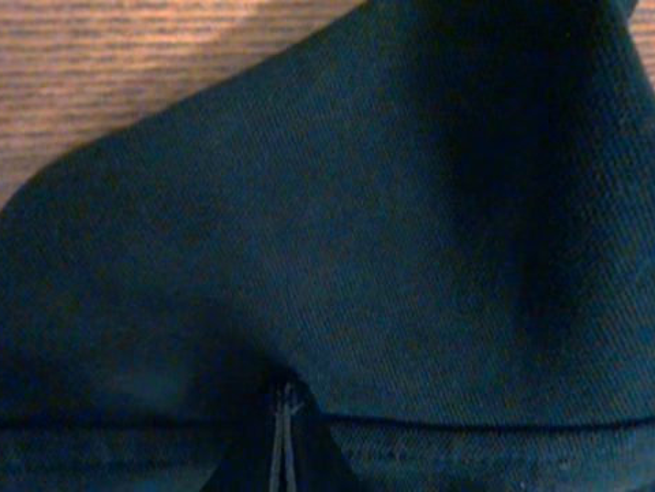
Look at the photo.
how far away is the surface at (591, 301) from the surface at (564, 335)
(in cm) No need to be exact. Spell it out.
One centimetre.

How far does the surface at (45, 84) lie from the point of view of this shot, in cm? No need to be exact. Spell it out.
Eight centimetres.

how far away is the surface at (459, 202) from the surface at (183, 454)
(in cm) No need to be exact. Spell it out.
Eight centimetres.

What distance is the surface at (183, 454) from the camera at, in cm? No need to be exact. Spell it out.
Nine centimetres.

